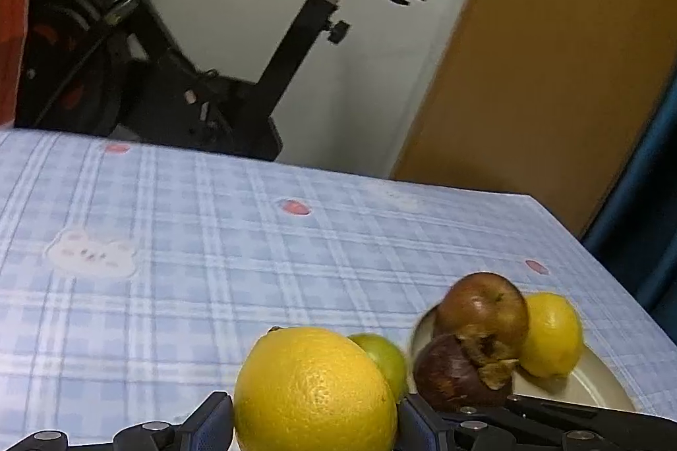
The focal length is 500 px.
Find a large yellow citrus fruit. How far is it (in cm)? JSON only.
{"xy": [314, 401], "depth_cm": 13.6}
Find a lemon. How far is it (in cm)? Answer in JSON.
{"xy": [551, 332], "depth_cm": 30.6}
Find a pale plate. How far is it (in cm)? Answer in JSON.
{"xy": [588, 381], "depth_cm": 33.2}
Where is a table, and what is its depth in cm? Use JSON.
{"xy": [26, 270], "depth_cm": 26.9}
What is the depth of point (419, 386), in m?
0.257
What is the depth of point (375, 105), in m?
1.225
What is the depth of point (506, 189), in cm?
67.7
